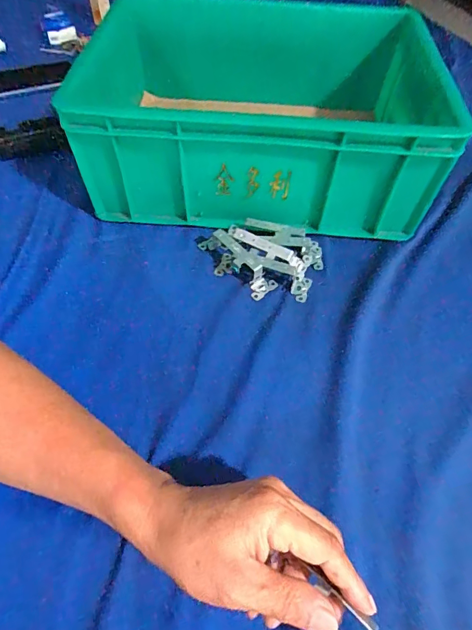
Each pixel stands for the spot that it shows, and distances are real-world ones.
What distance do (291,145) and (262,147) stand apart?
29 millimetres

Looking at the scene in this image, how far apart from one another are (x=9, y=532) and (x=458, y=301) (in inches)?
20.22

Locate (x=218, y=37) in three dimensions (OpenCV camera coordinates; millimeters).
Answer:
(-25, -402, 564)

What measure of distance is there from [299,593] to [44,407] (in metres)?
0.212

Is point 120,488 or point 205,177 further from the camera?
point 205,177

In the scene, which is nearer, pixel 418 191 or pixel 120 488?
pixel 120 488

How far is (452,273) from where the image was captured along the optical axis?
0.450 metres

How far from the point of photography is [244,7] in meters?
0.507

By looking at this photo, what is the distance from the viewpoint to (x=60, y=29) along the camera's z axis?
694 mm

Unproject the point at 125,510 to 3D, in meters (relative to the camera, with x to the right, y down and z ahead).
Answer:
(-0.074, 0.129, 0.265)

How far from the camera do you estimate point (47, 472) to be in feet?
0.922

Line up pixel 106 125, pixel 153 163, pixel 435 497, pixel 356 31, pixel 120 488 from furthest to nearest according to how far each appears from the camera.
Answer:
pixel 356 31, pixel 153 163, pixel 106 125, pixel 435 497, pixel 120 488

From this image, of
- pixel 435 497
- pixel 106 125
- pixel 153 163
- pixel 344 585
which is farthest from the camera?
pixel 153 163

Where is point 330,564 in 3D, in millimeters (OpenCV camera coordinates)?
(56, 147, 234)

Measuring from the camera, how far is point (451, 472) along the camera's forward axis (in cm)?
32.6

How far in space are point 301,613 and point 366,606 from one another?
4.3cm

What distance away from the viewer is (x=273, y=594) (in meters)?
0.229

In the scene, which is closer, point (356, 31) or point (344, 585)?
point (344, 585)

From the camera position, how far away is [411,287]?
0.440 meters

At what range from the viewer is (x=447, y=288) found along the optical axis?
0.439 metres

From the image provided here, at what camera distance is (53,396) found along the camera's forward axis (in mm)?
307

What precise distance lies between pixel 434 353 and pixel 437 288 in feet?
0.275

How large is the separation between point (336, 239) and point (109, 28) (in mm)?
383
